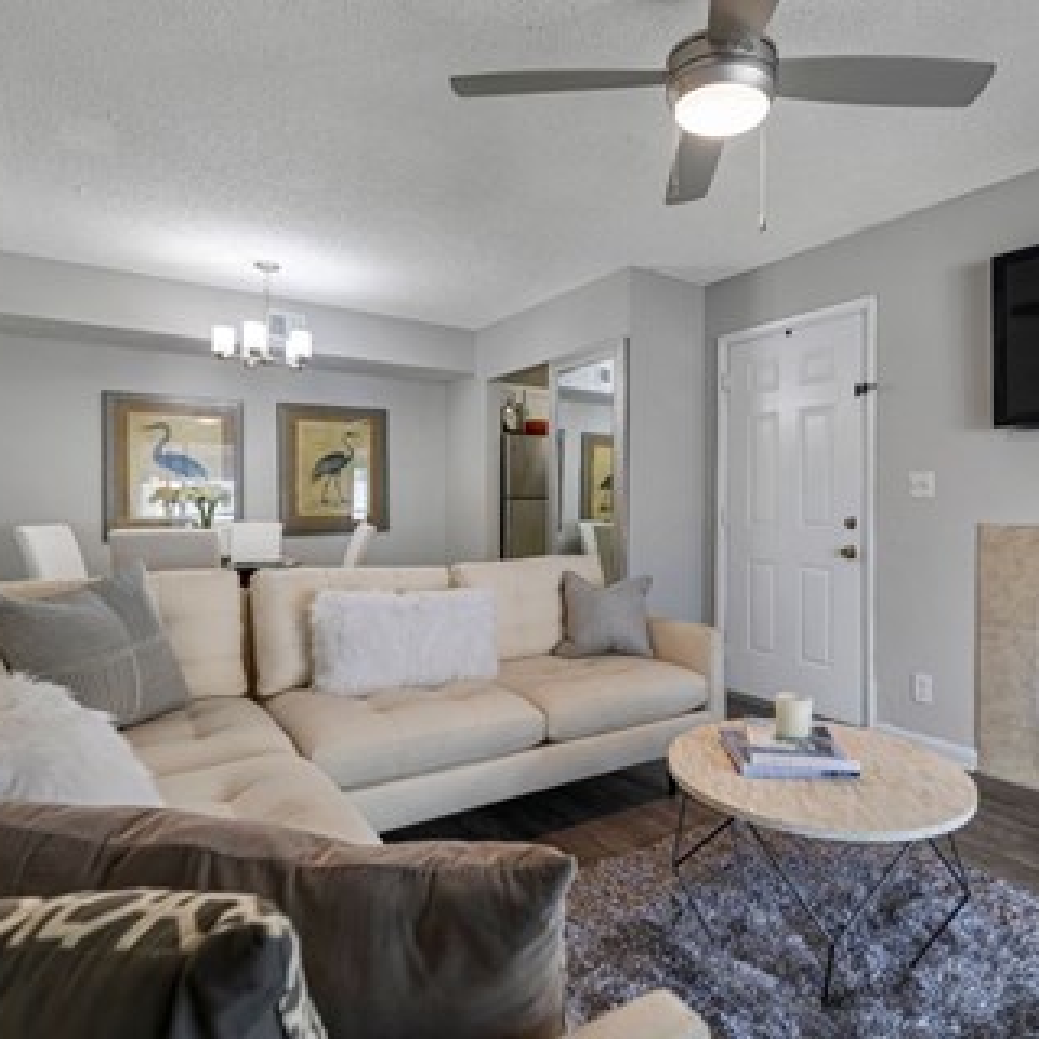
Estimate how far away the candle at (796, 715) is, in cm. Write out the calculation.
Opposite edges: (793, 691), (793, 739)
Physical size ≈ 13.5 cm
Size in pixels = 739 - 691 = 48 px
Focal length ≈ 720 px
Depth = focal length * physical size / size in pixels = 720 * 13.5 / 48 = 202.5 cm
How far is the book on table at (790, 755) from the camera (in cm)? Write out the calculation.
Opposite edges: (730, 761), (858, 761)
Physical size ≈ 32.8 cm
Size in pixels = 858 - 730 = 128 px
Depth = focal length * physical size / size in pixels = 720 * 32.8 / 128 = 184.5 cm
